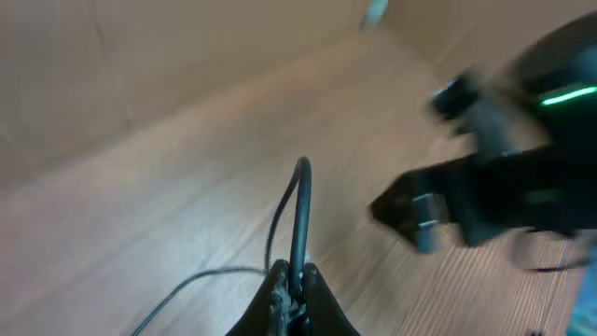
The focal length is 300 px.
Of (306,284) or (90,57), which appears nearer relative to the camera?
(306,284)

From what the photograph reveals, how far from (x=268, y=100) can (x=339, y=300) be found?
0.41m

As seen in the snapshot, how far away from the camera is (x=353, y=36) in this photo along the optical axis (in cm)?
82.6

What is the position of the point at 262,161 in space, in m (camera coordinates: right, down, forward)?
(-0.069, -0.013, 0.564)

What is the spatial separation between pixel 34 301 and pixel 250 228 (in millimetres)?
289

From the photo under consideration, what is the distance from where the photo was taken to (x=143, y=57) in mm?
424

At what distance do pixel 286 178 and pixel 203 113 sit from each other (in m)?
0.20

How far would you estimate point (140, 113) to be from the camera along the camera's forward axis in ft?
1.66

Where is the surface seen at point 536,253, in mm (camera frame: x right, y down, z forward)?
(524, 187, 663)

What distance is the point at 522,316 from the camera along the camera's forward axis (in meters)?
0.58

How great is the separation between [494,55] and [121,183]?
864 millimetres

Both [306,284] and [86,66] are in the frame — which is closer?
[306,284]

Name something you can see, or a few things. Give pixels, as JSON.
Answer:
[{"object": "cable", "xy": [298, 210]}]

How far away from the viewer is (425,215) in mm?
237

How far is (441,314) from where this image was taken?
530mm

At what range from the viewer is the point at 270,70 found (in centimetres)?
67.9

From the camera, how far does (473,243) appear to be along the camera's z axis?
224 mm

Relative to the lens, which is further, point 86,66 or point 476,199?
point 86,66
